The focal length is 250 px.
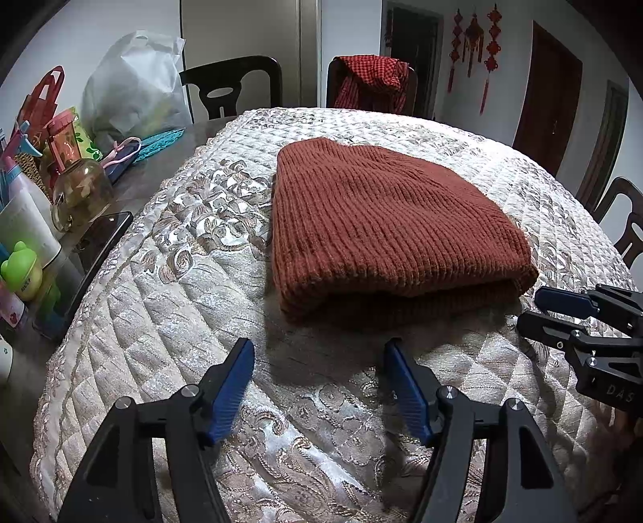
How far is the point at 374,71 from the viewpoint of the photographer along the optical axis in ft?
2.376

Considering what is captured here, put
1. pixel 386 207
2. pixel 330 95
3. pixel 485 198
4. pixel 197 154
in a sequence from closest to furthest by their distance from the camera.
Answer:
1. pixel 386 207
2. pixel 485 198
3. pixel 197 154
4. pixel 330 95

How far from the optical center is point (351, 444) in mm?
93

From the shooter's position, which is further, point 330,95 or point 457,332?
point 330,95

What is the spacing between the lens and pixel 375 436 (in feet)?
0.312

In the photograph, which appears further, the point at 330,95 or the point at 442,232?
the point at 330,95

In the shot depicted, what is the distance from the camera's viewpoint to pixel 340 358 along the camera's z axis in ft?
0.401

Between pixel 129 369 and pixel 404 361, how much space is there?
15.0 centimetres

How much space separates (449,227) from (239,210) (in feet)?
0.562

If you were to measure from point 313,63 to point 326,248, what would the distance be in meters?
1.103

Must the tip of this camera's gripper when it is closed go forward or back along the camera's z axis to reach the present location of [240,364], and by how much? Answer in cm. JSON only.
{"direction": "back", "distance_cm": 2.7}

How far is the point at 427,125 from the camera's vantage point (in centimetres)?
47.6

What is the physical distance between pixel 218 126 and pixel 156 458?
59.7 centimetres

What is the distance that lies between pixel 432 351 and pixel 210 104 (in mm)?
861

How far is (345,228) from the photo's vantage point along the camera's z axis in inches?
4.61

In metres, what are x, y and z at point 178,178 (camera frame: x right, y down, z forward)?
(-0.180, -0.126, 0.266)

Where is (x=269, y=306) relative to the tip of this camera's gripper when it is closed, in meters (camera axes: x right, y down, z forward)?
(-0.028, -0.017, 0.013)

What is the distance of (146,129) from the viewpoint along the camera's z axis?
456 millimetres

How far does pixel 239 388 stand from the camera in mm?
97

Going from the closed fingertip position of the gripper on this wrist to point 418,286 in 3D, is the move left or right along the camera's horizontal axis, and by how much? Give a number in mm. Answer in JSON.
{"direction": "right", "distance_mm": 46}

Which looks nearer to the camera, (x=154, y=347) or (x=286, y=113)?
(x=154, y=347)

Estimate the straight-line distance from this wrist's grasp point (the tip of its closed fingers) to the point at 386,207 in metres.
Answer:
0.084

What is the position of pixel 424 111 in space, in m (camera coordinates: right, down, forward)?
(1.538, -2.363, 2.725)

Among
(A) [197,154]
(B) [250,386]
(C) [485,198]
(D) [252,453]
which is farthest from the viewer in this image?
(A) [197,154]

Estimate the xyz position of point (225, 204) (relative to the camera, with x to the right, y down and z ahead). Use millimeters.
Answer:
(-86, -68, 213)

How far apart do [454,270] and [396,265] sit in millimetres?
33

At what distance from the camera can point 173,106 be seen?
0.479 metres
